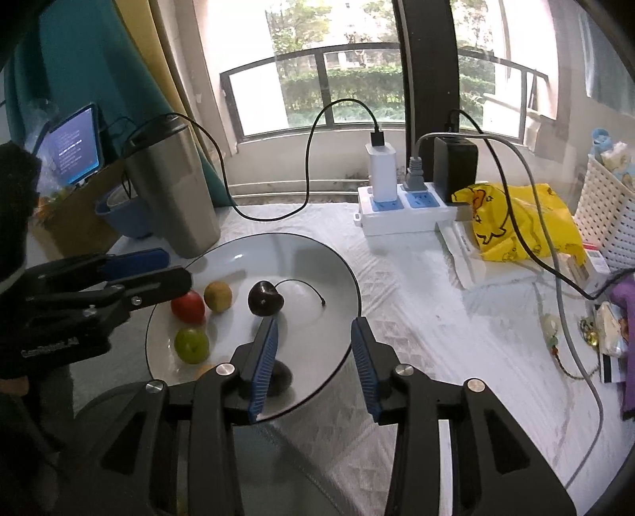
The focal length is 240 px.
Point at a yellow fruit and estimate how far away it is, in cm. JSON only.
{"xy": [217, 296], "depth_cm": 18.7}
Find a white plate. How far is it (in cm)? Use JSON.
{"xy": [314, 344], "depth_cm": 16.6}
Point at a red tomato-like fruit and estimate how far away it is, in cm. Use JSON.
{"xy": [188, 307], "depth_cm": 18.3}
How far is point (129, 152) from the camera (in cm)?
18.5
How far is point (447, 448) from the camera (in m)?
0.095
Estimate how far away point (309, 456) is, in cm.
11.0
